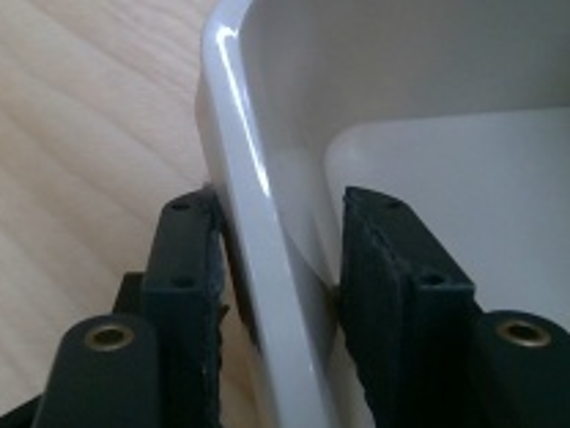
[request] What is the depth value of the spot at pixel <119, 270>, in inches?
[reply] The spot at pixel <119, 270> has a depth from the camera of 5.5 in.
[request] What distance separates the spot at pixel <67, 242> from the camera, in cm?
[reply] The distance from the camera to the spot at pixel <67, 242> is 13.9 cm.
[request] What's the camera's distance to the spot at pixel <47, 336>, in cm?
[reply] The spot at pixel <47, 336> is at a depth of 13.2 cm.
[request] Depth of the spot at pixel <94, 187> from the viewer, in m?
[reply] The spot at pixel <94, 187> has a depth from the camera of 0.145 m.
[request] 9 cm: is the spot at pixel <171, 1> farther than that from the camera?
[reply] yes
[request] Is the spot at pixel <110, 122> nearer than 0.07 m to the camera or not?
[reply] no
